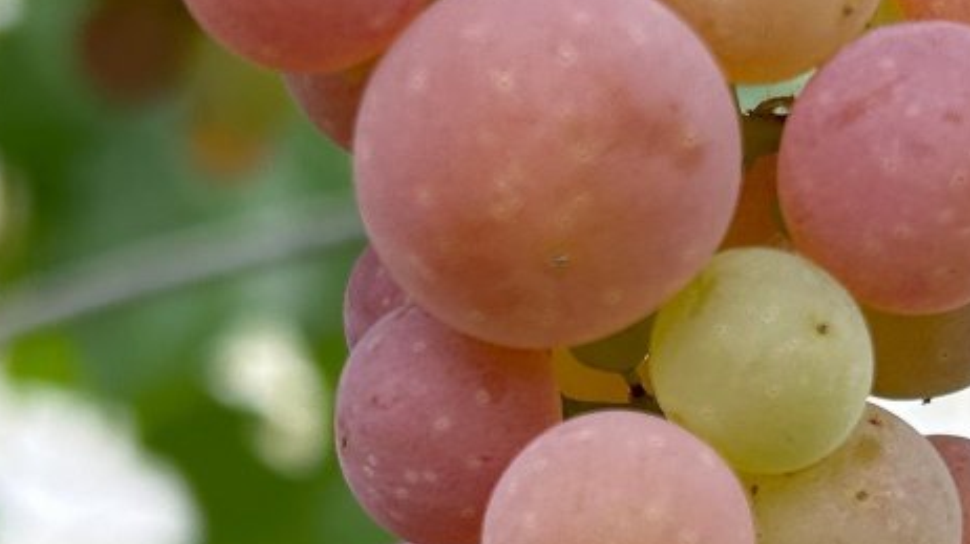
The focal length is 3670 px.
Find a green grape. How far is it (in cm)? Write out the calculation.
Position in the image: (761, 358)
Opposite edges: (696, 274), (832, 452)
Span in the image = sqrt((832 - 696)^2 + (452 - 274)^2) = 224 px
Physical span ≈ 1.4 cm
Depth = focal length * physical span / span in the image = 3670 * 1.4 / 224 = 22.9 cm
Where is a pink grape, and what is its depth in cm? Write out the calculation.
Position in the image: (546, 156)
Opposite edges: (381, 248), (719, 72)
Span in the image = sqrt((719 - 381)^2 + (248 - 72)^2) = 381 px
Physical span ≈ 2.2 cm
Depth = focal length * physical span / span in the image = 3670 * 2.2 / 381 = 21.2 cm
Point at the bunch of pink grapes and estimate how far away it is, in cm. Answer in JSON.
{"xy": [693, 515], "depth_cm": 21.7}
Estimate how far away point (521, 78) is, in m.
0.208
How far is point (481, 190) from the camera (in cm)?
20.8
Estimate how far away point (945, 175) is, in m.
0.220
